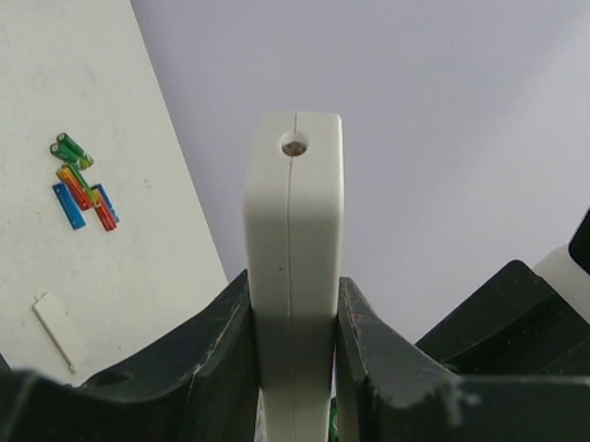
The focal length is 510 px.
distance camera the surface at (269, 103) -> Maybe 0.856 metres.
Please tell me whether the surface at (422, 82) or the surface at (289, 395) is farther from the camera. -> The surface at (422, 82) is further away.
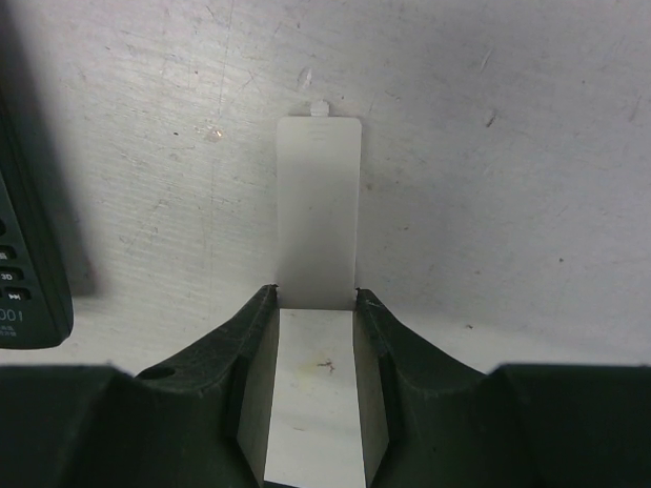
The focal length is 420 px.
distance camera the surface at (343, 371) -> Maybe 0.180 metres.
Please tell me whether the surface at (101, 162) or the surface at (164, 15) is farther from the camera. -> The surface at (101, 162) is further away.
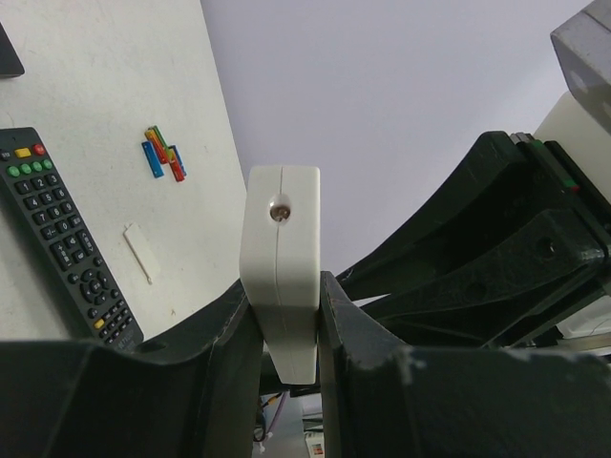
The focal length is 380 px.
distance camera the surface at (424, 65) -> Maybe 0.777 metres.
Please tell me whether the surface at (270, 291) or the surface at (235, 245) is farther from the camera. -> The surface at (235, 245) is further away.
